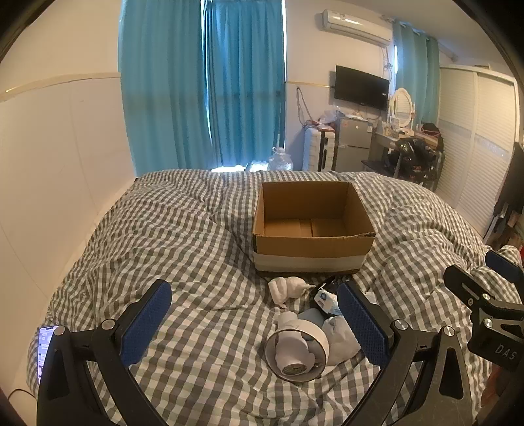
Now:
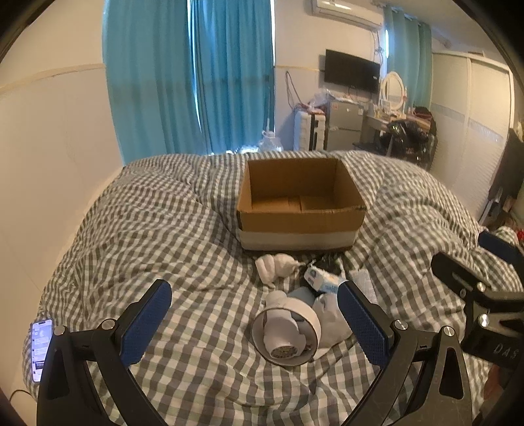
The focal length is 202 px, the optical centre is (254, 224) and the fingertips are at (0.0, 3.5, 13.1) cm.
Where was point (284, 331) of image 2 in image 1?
[295, 350]
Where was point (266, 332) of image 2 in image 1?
[278, 351]
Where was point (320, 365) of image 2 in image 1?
[327, 382]
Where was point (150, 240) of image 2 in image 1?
[166, 258]
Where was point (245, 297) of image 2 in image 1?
[258, 317]
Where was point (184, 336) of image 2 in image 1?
[202, 354]
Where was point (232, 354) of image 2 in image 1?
[247, 371]
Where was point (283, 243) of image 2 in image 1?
[295, 265]
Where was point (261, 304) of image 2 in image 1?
[273, 324]
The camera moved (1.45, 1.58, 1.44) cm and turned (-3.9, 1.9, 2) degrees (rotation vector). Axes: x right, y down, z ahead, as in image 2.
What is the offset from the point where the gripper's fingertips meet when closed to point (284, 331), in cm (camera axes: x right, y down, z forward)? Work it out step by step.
Match in image 1: (295, 350)
Lens distortion: too large to triangulate
Depth by eye: about 21.2 cm
Right of the camera: about 3.6 cm
Down from the camera: about 12.7 cm
From the fingertips = (right, down, depth) - fingertips = (3.6, 12.7, 21.2) - (0.0, 3.5, 13.1) = (3.6, 9.2, 8.1) cm
Would the fingertips close on that exact spot? no
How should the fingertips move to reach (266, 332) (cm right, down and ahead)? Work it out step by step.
Match in image 1: (278, 351)
Lens distortion: too large to triangulate
Depth by eye: about 22.4 cm
Right of the camera: about 1.5 cm
Down from the camera: about 13.4 cm
From the fingertips = (right, down, depth) - fingertips = (1.5, 13.4, 22.4) - (0.0, 3.5, 13.1) = (1.5, 9.9, 9.3) cm
Would the fingertips close on that exact spot? no
